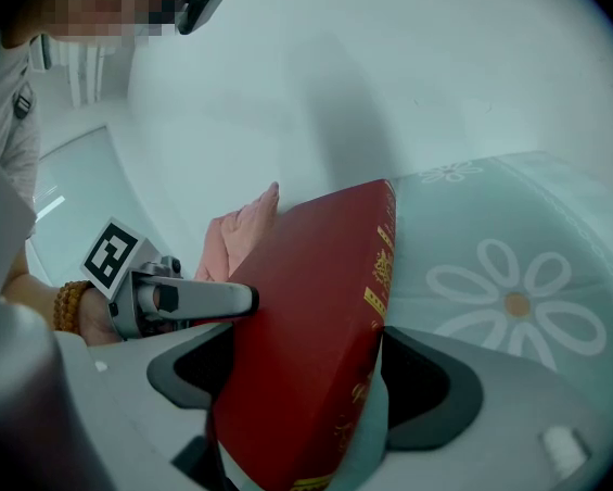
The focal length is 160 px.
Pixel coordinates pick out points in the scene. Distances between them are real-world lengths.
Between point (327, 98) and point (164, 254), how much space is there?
5.853 feet

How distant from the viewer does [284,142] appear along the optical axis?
524 millimetres

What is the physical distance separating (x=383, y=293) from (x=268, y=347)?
2.74 inches

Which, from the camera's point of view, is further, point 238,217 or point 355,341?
point 238,217

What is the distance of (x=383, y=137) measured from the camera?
0.377 m

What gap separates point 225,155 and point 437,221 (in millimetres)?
862

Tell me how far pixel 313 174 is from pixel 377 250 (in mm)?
516

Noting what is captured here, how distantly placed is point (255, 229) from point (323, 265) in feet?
1.354

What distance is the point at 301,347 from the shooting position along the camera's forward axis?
0.068 metres

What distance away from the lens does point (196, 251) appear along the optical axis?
1.510 meters

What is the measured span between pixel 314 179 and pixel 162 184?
1632 mm

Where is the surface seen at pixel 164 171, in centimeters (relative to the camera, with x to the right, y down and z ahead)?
(-123.5, -65.0, 108.6)

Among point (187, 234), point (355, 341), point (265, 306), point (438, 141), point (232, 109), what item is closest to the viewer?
point (355, 341)

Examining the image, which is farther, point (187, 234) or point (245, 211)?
point (187, 234)

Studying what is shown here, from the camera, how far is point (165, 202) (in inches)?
51.89

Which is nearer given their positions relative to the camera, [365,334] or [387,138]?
[365,334]

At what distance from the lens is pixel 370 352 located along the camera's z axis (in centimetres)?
6.4

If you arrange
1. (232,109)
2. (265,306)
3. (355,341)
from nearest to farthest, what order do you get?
(355,341) < (265,306) < (232,109)

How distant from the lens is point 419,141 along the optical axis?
33.5 centimetres

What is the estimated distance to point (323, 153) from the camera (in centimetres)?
48.6

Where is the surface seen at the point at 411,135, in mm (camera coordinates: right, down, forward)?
(275, -291, 336)

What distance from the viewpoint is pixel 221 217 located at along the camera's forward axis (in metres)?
0.861

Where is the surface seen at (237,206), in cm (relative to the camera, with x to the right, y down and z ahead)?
(-37.7, -21.0, 83.7)
